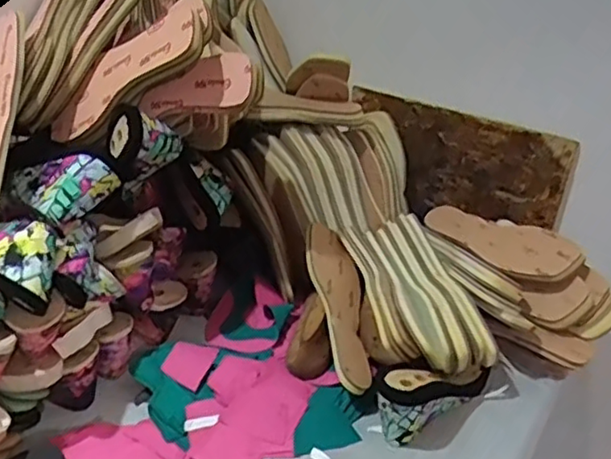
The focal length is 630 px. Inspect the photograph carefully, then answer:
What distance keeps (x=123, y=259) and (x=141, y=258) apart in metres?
0.034

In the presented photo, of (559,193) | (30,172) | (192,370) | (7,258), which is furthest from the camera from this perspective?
(559,193)

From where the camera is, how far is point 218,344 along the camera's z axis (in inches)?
34.45

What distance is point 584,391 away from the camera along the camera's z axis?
1024mm

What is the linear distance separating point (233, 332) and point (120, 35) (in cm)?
41.7

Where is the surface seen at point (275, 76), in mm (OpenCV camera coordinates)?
(-45, -232, 958)

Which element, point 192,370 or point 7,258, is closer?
point 7,258

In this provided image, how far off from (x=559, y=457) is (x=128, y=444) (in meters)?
0.756

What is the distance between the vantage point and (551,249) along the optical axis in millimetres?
807

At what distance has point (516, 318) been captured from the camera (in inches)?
31.04

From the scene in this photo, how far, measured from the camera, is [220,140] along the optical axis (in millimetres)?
822

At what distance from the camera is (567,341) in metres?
0.804

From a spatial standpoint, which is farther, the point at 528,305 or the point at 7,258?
the point at 528,305

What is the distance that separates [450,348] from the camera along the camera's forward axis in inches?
28.74

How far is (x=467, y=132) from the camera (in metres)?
0.912

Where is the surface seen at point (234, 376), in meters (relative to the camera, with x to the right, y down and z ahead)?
(-0.088, 0.183, 0.791)

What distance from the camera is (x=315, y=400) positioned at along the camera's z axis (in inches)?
30.39

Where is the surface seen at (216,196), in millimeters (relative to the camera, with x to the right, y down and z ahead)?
(-119, -44, 842)

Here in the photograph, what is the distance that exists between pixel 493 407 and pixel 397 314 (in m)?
0.182

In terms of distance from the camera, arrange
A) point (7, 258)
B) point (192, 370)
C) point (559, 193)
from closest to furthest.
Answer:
point (7, 258), point (192, 370), point (559, 193)

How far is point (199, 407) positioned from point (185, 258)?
0.785 feet

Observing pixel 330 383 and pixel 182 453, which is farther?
pixel 330 383

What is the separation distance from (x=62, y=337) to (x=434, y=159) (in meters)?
0.589
